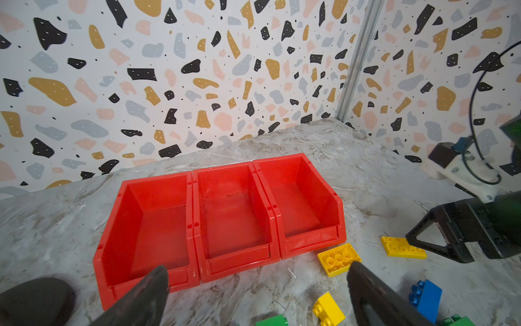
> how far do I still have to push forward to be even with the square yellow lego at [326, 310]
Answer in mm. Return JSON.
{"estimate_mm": 74}
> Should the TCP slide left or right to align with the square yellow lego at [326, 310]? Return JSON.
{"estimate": "right"}
